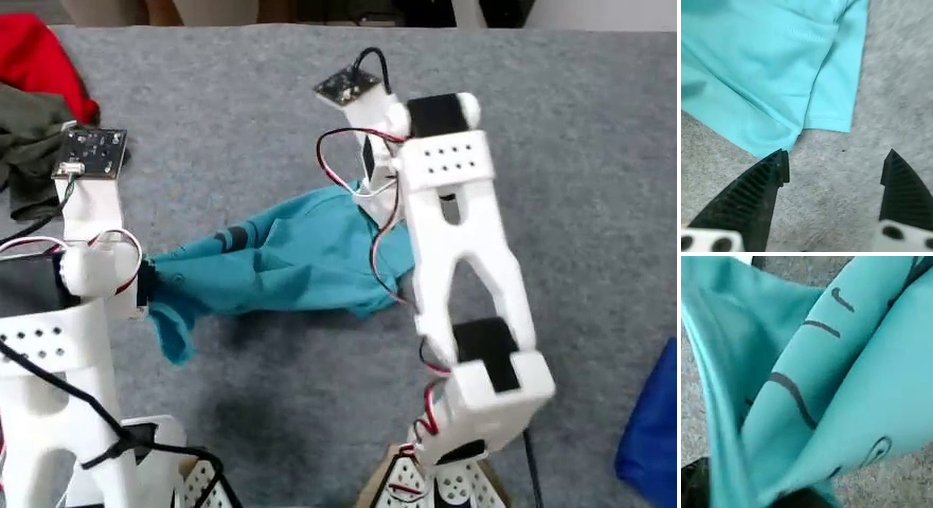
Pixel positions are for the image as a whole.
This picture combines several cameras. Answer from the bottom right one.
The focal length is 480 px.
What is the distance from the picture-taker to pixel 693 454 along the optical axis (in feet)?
0.85

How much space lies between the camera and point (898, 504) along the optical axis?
0.27m

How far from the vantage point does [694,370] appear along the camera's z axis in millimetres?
256

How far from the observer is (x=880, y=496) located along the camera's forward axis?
0.27 metres

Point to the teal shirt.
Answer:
[856, 367]

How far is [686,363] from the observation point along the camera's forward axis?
255 mm
